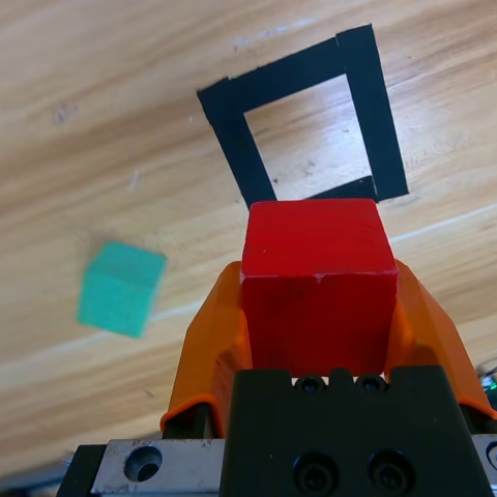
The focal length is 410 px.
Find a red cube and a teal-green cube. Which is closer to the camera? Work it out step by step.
Red cube: at (316, 281), depth ≈ 10.6 cm
Teal-green cube: at (119, 290), depth ≈ 24.1 cm
Depths: 10.6 < 24.1
Closer: red cube
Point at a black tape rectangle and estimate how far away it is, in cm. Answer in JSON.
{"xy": [302, 116], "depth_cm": 23.8}
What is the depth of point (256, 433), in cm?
6.8
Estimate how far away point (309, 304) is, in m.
0.110
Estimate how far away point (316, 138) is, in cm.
24.4
